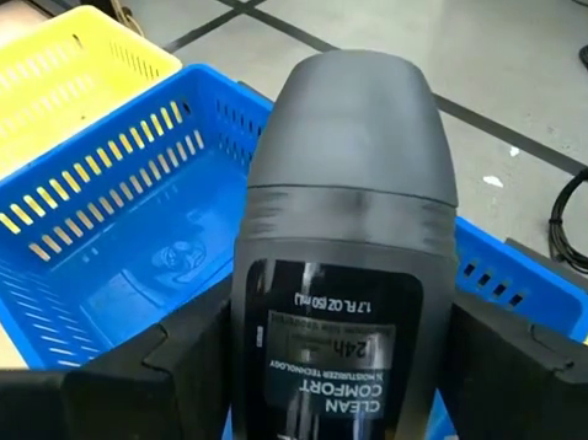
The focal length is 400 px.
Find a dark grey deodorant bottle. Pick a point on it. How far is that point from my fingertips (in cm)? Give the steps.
Where the fingertips would meet: pixel (328, 289), depth: about 10.9 cm
Dark grey deodorant bottle: pixel (346, 231), depth: about 7.3 cm
Ahead = object depth - fingertip depth = 7.3 - 10.9 = -3.6 cm
Right of the fingertips: about 0.0 cm
Down from the fingertips: about -1.7 cm
Total distance = sqrt(ahead^2 + right^2 + down^2) = sqrt((-3.6)^2 + 0.0^2 + (-1.7)^2) = 4.0 cm
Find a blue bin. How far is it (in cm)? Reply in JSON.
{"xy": [78, 231], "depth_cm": 22.3}
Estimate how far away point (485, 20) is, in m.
1.88
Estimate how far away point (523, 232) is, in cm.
120.2
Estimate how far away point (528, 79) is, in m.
1.61
